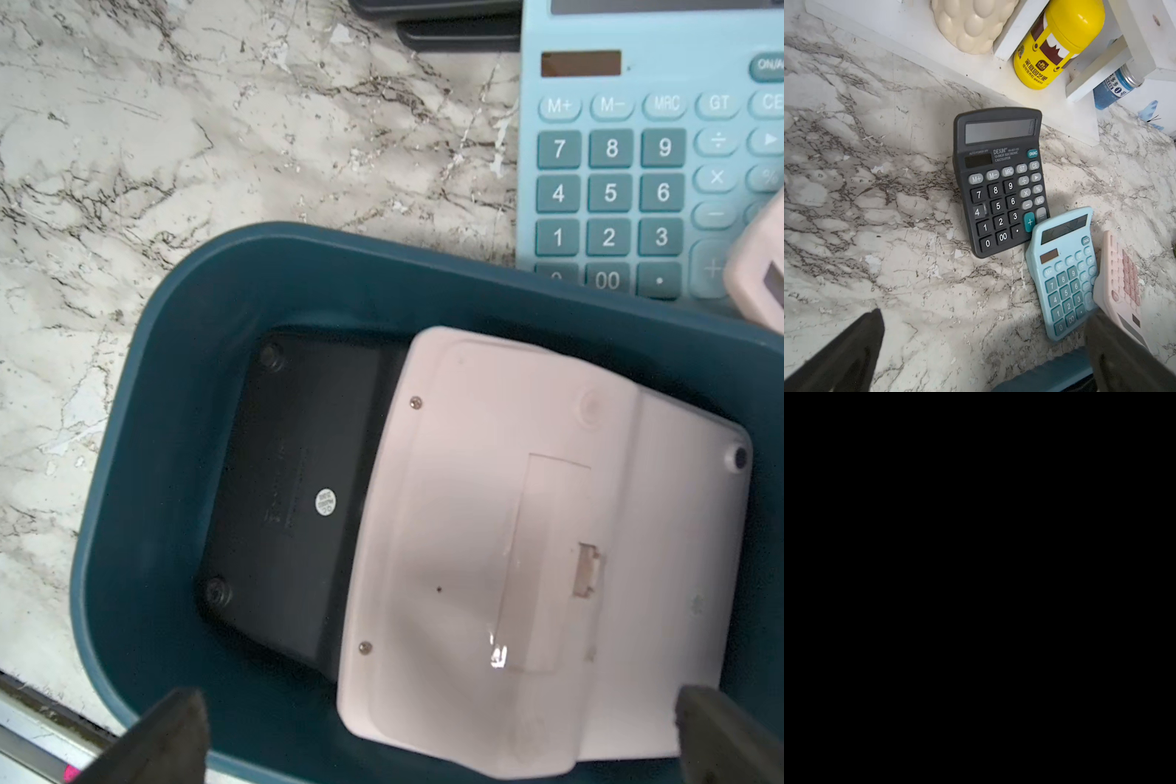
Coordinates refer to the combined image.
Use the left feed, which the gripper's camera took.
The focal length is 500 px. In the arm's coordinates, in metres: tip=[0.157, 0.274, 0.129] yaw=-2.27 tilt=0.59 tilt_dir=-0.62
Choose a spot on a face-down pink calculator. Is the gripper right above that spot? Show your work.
Face-down pink calculator: pixel (538, 551)
Going straight down, the gripper lands at: (441, 650)
Error right in the image ≈ 0.028 m
Error up in the image ≈ 0.026 m
Image right, in the arm's axes = (cos(yaw), sin(yaw)) = (cos(-2.27), sin(-2.27)) = (-0.644, -0.765)
Image up, in the arm's axes = (-sin(yaw), cos(yaw)) = (0.765, -0.644)
Move = error right × image right + error up × image up = 0.028 × (-0.644, -0.765) + 0.026 × (0.765, -0.644) = (0.002, -0.038) m
Target = tip + move = (0.157, 0.274) + (0.002, -0.038) = (0.159, 0.236) m
Distance to move = √(0.002² + (-0.038)²) = 0.038 m
Lined up (within 0.02 m)? 0.038 ≥ 0.02, so no
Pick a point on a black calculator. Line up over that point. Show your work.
Black calculator: pixel (284, 476)
Going straight down, the gripper lands at: (441, 650)
Error right in the image ≈ -0.064 m
Error up in the image ≈ 0.048 m
Image right, in the arm's axes = (cos(yaw), sin(yaw)) = (cos(-2.27), sin(-2.27)) = (-0.644, -0.765)
Image up, in the arm's axes = (-sin(yaw), cos(yaw)) = (0.765, -0.644)
Move = error right × image right + error up × image up = -0.064 × (-0.644, -0.765) + 0.048 × (0.765, -0.644) = (0.078, 0.018) m
Target = tip + move = (0.157, 0.274) + (0.078, 0.018) = (0.235, 0.292) m
Distance to move = √(0.078² + 0.018²) = 0.080 m
Already lined up (within 0.02 m)? 0.080 ≥ 0.02, so no
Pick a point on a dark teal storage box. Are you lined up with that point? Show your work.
Dark teal storage box: pixel (132, 430)
Going straight down, the gripper lands at: (441, 650)
Error right in the image ≈ -0.106 m
Error up in the image ≈ 0.060 m
Image right, in the arm's axes = (cos(yaw), sin(yaw)) = (cos(-2.27), sin(-2.27)) = (-0.644, -0.765)
Image up, in the arm's axes = (-sin(yaw), cos(yaw)) = (0.765, -0.644)
Move = error right × image right + error up × image up = -0.106 × (-0.644, -0.765) + 0.060 × (0.765, -0.644) = (0.114, 0.042) m
Target = tip + move = (0.157, 0.274) + (0.114, 0.042) = (0.271, 0.316) m
Distance to move = √(0.114² + 0.042²) = 0.121 m
Lined up (within 0.02 m)? 0.121 ≥ 0.02, so no
